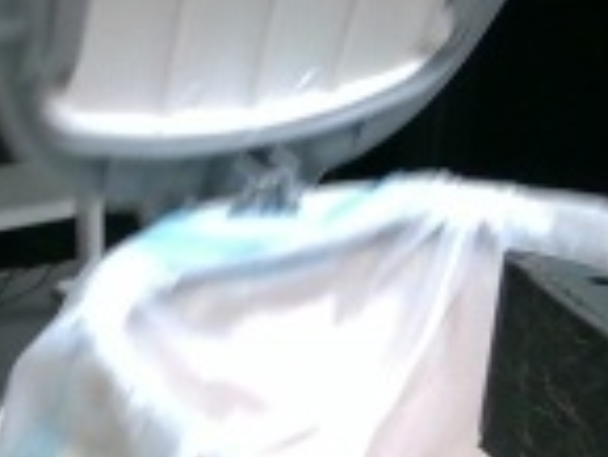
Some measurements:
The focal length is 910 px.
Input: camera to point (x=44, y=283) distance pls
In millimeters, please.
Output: Roughly 2206 mm
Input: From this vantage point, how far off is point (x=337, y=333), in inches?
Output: Roughly 11.5 in
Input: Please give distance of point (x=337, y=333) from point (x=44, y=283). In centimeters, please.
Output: Roughly 202.7 cm
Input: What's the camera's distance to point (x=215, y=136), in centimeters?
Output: Roughly 26.6 cm
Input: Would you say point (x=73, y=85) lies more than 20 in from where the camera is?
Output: No
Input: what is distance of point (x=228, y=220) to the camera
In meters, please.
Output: Roughly 0.276 m
